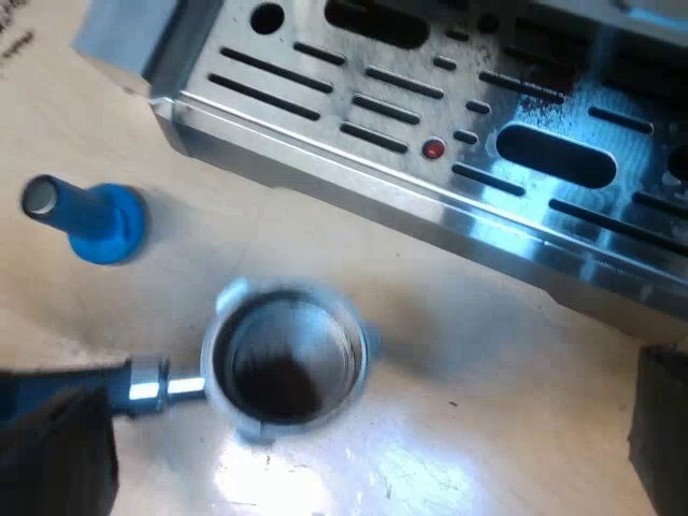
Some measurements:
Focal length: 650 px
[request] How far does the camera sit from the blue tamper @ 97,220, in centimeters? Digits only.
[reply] 38
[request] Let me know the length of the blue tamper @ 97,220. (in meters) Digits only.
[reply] 0.07
